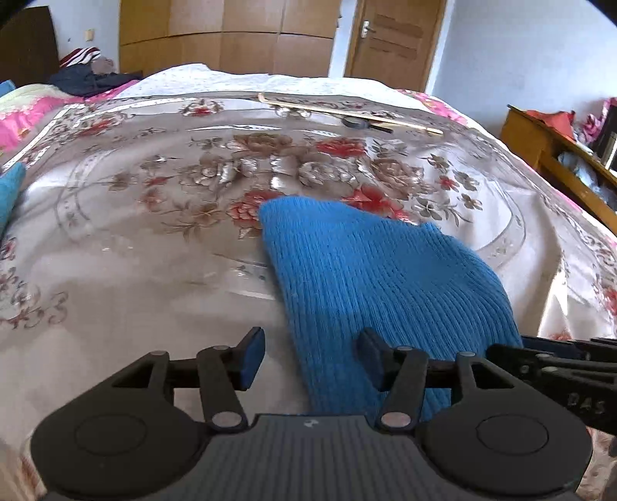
(1) Guess how far the point at column 69, row 313 is from the lens. Measure in centimeters. Answer in JSON.
Solution: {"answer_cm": 15.8}
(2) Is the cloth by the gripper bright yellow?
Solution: No, the cloth by the gripper is blue.
(3) Is the silvery-cream bedspread located at column 135, row 239 nearer the camera than the spot located at column 223, row 34 is? Answer in JSON.
Solution: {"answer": true}
(4) Depth-wise, the point at column 514, row 362 or the spot located at column 378, row 269: which comes first? Answer in JSON.
Solution: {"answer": "point at column 514, row 362"}
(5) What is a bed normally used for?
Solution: It is used for sleeping or resting on.
(6) Work out how far the point at column 465, row 167 is from the camera's viewpoint. Measure in centimeters. Answer in JSON.
Solution: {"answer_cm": 44.9}
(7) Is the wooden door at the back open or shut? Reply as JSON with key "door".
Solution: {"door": "shut"}
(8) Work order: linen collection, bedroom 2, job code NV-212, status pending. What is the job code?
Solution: NV-212
